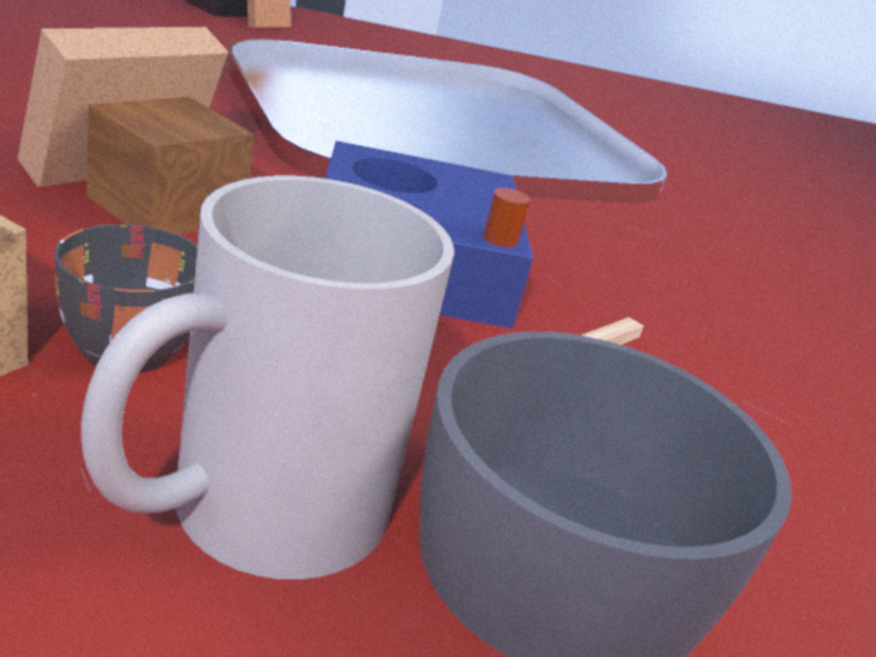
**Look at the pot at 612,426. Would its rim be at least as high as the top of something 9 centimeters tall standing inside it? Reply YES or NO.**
NO

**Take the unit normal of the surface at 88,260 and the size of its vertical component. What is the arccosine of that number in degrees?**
roughly 85 deg

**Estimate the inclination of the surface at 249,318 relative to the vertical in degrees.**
roughly 0 deg

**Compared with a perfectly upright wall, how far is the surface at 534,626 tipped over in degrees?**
roughly 8 deg

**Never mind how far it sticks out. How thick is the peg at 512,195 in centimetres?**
roughly 2 centimeters

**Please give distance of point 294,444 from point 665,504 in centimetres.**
roughly 15 centimeters

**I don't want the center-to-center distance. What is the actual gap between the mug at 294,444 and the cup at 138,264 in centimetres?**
roughly 4 centimeters

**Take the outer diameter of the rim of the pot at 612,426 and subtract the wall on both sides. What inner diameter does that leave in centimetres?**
roughly 11 centimeters

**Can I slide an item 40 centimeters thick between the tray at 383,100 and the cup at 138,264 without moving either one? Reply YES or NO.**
NO

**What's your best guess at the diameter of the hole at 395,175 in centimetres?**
roughly 5 centimeters

